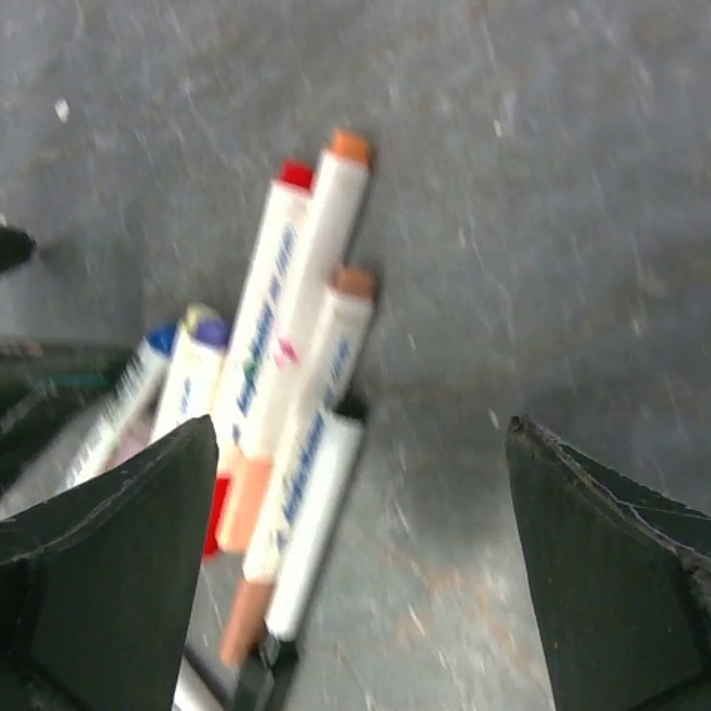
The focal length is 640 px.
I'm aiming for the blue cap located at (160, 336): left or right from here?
Left.
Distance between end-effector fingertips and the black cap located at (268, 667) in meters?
Approx. 0.094 m.
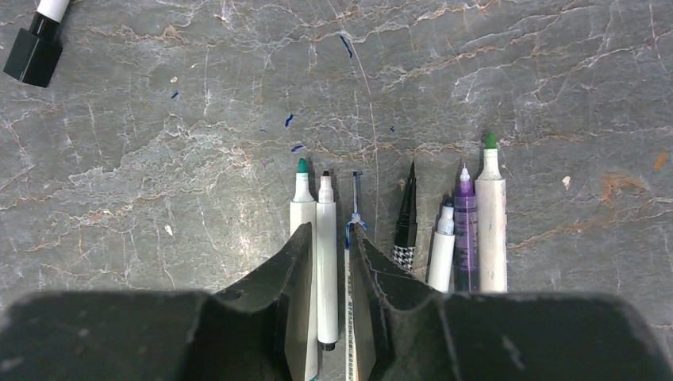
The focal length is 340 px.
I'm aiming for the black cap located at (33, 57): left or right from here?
Left.
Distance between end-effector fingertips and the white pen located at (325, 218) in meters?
Approx. 0.010 m.
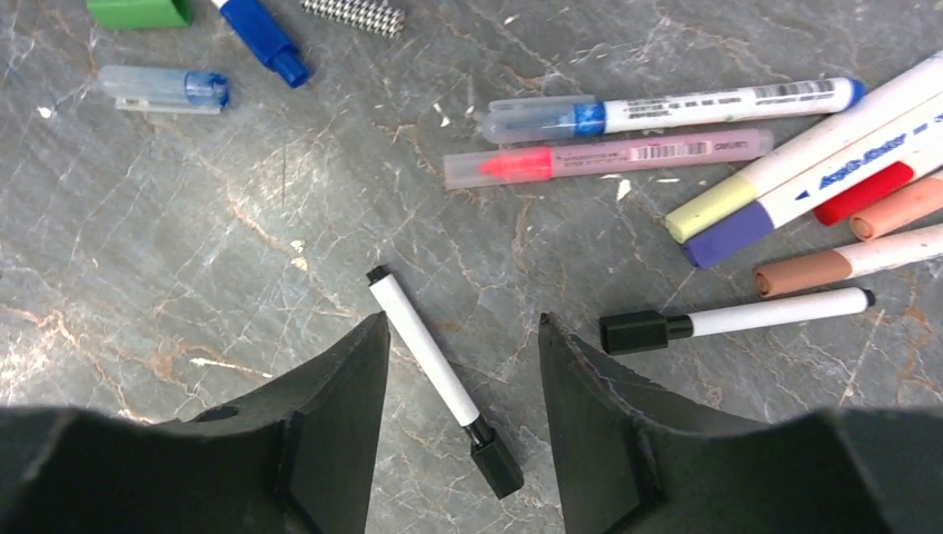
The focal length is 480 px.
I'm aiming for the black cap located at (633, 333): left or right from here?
Right.
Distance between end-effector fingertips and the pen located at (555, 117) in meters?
Approx. 0.081 m.
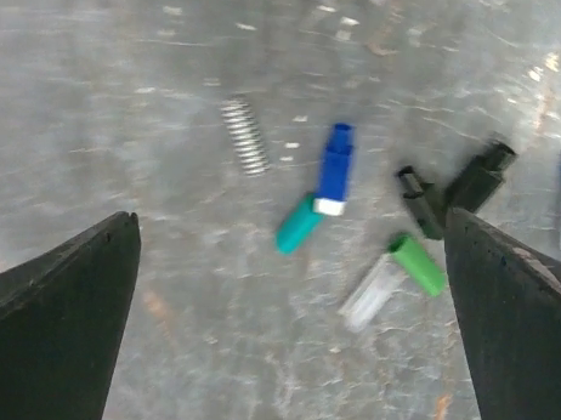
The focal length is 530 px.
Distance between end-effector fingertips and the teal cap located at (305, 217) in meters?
Approx. 0.093 m.
